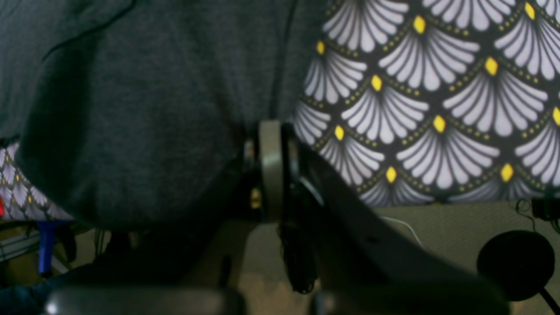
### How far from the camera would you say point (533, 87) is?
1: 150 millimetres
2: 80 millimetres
2

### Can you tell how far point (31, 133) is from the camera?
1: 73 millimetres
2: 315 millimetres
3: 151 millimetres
3

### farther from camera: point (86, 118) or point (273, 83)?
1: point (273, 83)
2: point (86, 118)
2

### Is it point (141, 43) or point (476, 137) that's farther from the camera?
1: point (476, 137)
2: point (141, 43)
2

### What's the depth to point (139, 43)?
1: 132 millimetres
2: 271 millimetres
1

